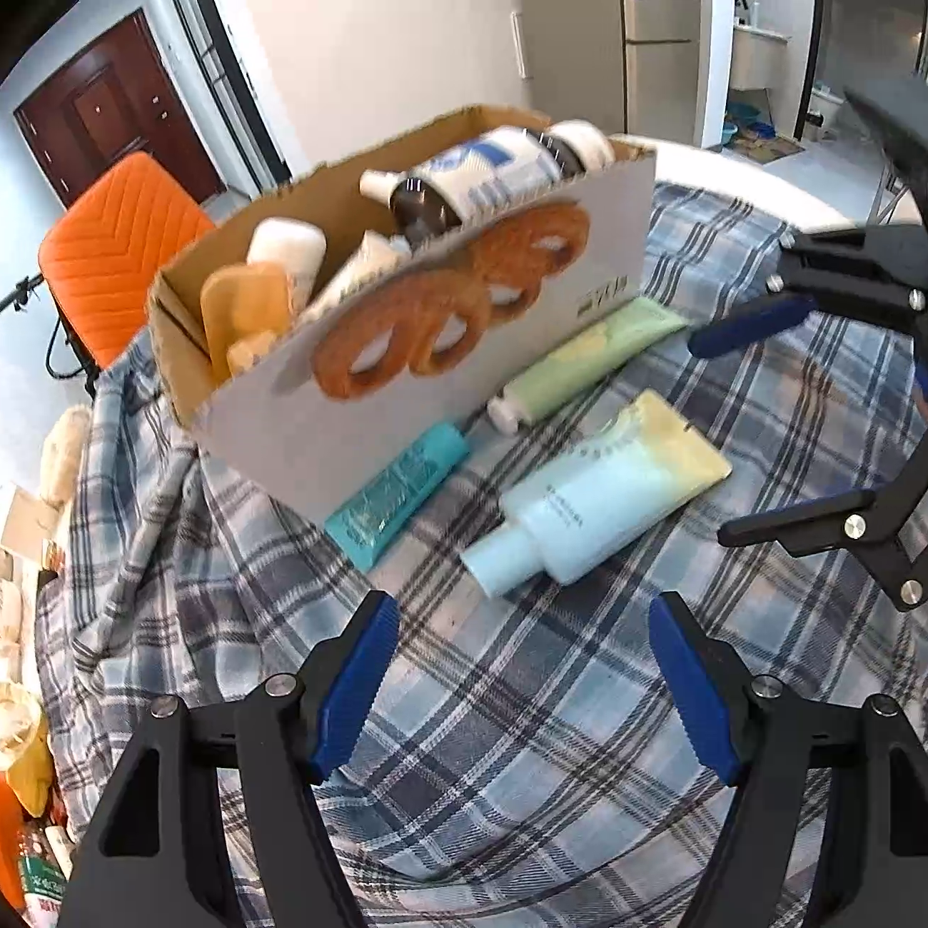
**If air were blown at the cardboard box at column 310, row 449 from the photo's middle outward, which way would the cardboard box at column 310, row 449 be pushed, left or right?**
left

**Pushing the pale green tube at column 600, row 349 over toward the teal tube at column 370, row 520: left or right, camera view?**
left

